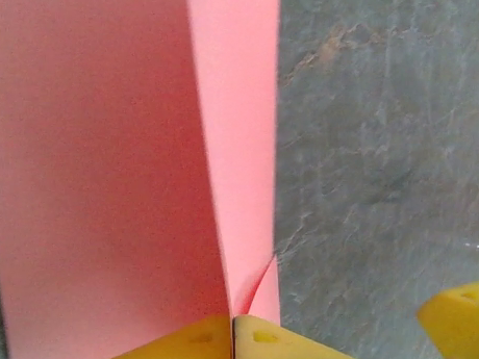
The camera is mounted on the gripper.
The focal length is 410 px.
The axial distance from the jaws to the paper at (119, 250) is 0.019 meters.
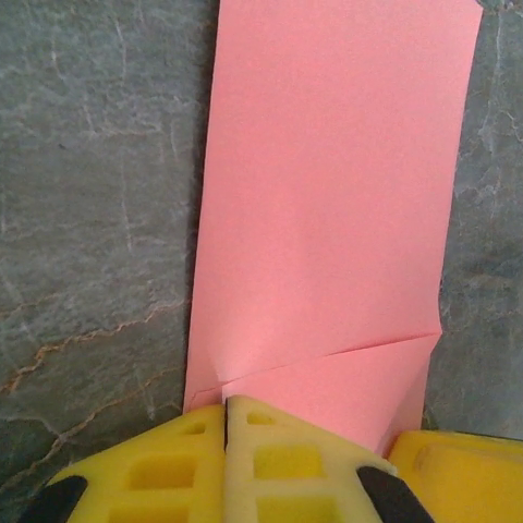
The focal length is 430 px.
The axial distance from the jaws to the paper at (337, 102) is 0.038 meters.
